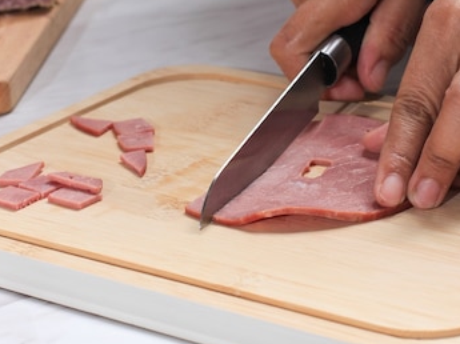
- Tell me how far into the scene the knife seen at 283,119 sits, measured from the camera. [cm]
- 88.0 centimetres
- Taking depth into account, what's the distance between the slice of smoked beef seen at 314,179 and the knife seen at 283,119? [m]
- 0.049 metres
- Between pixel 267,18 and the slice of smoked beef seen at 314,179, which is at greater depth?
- pixel 267,18
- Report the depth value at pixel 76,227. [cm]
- 81.0 centimetres
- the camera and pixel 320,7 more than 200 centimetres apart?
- no
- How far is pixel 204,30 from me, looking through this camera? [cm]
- 108.6 centimetres
